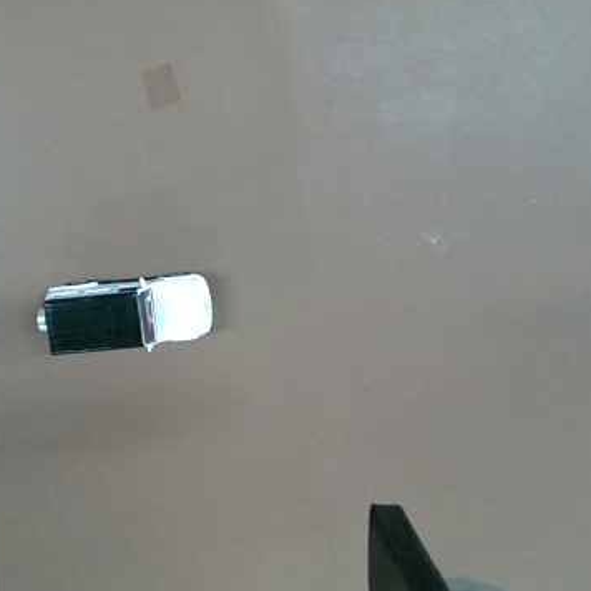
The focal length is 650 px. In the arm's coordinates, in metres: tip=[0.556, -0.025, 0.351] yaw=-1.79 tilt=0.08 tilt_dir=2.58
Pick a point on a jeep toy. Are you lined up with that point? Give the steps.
Jeep toy: pixel (126, 317)
Spot straight below the gripper: (222, 282)
Error right in the image ≈ -0.071 m
Error up in the image ≈ -0.018 m
Image right, in the arm's axes = (cos(yaw), sin(yaw)) = (cos(-1.79), sin(-1.79)) = (-0.217, -0.976)
Image up, in the arm's axes = (-sin(yaw), cos(yaw)) = (0.976, -0.217)
Move = error right × image right + error up × image up = -0.071 × (-0.217, -0.976) + (-0.018) × (0.976, -0.217) = (-0.002, 0.073) m
Goal = tip + move = (0.556, -0.025) + (-0.002, 0.073) = (0.554, 0.048) m
Length of the move = √((-0.002)² + 0.073²) = 0.073 m
Lined up (within 0.02 m)? 0.073 ≥ 0.02, so no
